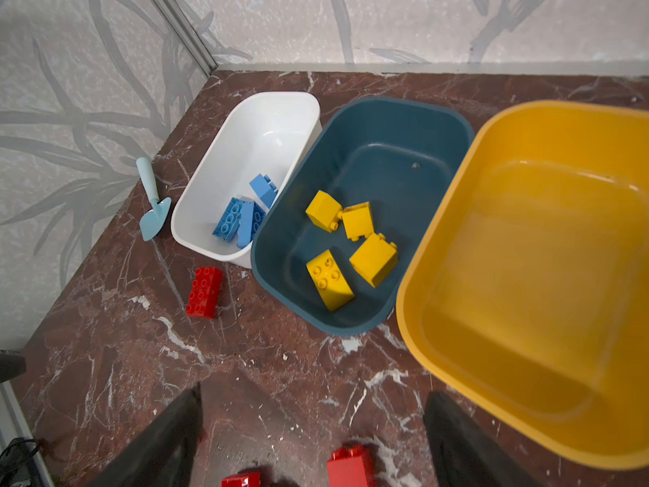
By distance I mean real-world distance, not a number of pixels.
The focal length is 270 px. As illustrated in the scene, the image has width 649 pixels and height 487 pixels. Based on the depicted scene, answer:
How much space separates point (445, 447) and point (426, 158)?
1.028 feet

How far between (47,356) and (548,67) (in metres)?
0.857

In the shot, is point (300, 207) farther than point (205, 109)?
No

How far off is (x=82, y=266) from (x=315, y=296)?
0.498 m

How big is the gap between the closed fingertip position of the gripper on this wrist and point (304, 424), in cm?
21.8

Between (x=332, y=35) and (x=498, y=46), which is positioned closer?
(x=498, y=46)

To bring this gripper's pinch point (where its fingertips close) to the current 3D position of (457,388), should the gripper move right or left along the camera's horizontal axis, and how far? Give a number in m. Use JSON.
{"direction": "right", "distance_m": 0.097}

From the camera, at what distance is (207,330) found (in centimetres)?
35.7

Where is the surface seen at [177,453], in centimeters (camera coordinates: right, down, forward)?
(-4.2, 5.6, 7.5)

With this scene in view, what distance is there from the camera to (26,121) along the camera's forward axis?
0.453 m

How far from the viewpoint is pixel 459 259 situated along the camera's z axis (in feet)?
0.933

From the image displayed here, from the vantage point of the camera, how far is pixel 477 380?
24.2cm

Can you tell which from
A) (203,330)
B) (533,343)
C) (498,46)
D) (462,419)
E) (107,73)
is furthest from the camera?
(107,73)

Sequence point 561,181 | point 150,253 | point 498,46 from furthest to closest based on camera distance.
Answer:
point 150,253, point 498,46, point 561,181

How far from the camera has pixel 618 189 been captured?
264mm

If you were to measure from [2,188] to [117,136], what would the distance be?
209mm

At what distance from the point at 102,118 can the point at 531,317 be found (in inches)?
29.99

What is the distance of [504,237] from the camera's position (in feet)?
0.922

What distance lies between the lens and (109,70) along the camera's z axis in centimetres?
52.7

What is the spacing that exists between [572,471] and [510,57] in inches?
17.04

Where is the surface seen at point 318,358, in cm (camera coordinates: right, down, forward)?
(-0.8, 11.7, 29.8)

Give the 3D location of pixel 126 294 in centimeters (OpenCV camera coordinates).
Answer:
(-33.0, 8.0, 43.7)

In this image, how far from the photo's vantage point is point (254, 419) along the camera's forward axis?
293 mm

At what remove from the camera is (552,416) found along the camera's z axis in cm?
21.8

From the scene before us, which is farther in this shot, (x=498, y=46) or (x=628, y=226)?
(x=498, y=46)

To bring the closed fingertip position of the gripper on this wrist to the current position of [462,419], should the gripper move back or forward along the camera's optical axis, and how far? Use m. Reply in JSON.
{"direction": "back", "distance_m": 0.017}

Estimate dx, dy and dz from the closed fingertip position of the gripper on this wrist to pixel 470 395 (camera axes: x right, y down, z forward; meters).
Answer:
(0.104, 0.044, 0.095)
